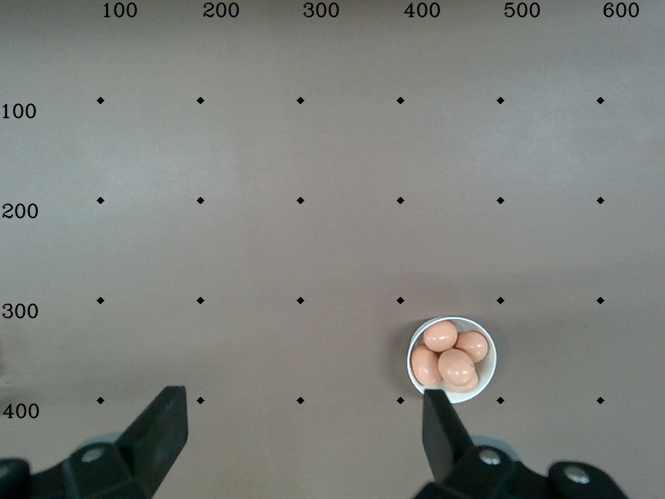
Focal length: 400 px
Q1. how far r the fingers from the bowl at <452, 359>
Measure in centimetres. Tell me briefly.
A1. Close to 39 cm.

